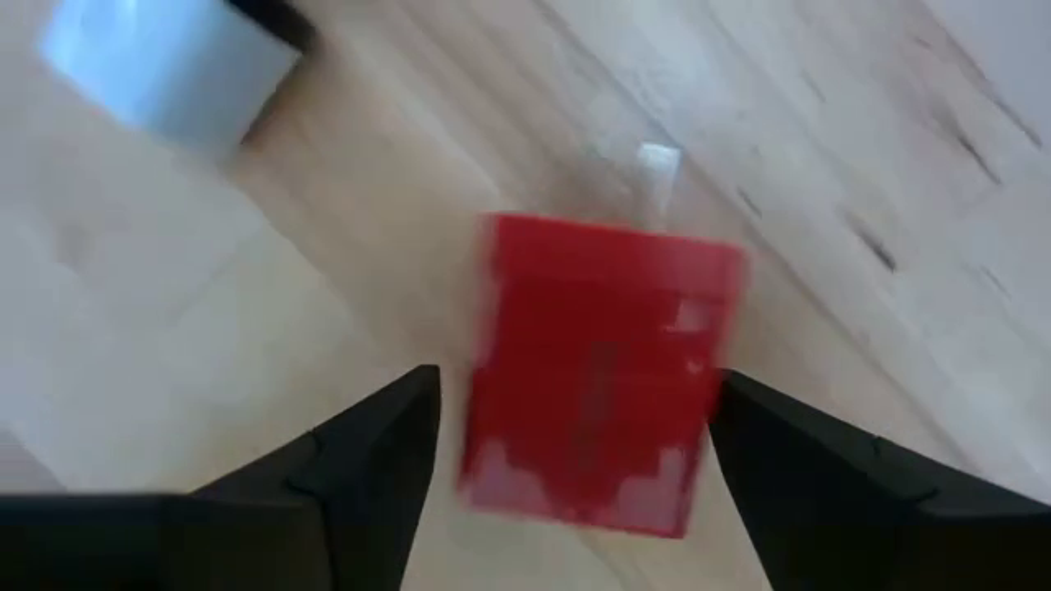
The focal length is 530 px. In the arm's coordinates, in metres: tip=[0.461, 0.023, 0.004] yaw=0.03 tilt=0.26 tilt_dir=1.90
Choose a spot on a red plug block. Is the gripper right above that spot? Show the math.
Red plug block: pixel (596, 378)
Where the gripper would land: (579, 389)
Error right in the image ≈ 0.002 m
Error up in the image ≈ 0.007 m
Image right, in the arm's axes = (cos(yaw), sin(yaw)) = (cos(0.03), sin(0.03)) = (1.000, 0.030)
Image up, in the arm's axes = (-sin(yaw), cos(yaw)) = (-0.030, 1.000)
Move = error right * image right + error up * image up = 0.002 * (1.000, 0.030) + 0.007 * (-0.030, 1.000) = (0.002, 0.007) m
Goal = tip + move = (0.461, 0.023) + (0.002, 0.007) = (0.463, 0.030) m
Distance to move = sqrt(0.002^2 + 0.007^2) = 0.007 m
Lined up (within 0.02 m)? 0.007 < 0.02, so yes
